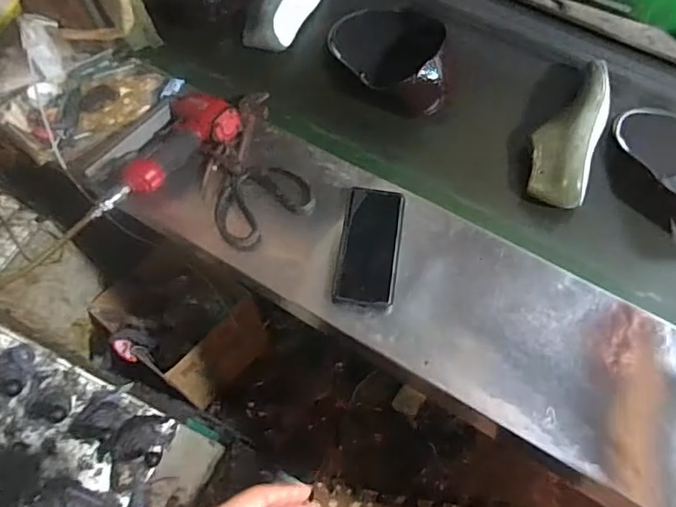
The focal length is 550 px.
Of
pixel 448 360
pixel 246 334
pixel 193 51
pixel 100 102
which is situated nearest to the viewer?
pixel 448 360

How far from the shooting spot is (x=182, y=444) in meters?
1.124

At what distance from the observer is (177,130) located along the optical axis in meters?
0.816

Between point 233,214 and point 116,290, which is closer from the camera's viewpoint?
point 233,214

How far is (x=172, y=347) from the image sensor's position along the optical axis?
1.414 metres

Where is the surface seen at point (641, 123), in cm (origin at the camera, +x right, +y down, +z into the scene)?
(48.2, -20.7, 84.2)

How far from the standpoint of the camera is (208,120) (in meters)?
0.798

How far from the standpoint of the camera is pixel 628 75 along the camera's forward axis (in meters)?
0.942

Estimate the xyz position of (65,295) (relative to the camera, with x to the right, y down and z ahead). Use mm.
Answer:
(-587, 90, 1233)

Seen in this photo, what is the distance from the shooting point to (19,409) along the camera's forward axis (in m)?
0.778

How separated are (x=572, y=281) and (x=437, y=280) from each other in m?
0.177

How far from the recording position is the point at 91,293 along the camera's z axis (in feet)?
4.341

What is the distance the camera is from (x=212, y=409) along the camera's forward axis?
152.1 centimetres

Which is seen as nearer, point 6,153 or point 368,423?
point 6,153

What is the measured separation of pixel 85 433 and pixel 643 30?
3.607 ft

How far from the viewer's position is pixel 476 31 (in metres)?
0.942

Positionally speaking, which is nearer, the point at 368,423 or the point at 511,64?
the point at 511,64

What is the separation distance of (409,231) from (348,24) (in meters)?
0.451

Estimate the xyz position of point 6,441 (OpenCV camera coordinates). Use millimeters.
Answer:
(-441, 251, 768)

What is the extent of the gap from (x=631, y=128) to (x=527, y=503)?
95.3cm

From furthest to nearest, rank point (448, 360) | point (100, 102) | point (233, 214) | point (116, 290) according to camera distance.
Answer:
point (116, 290) > point (100, 102) > point (233, 214) > point (448, 360)

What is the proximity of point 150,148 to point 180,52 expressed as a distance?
0.275 metres

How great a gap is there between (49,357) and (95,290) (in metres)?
0.546
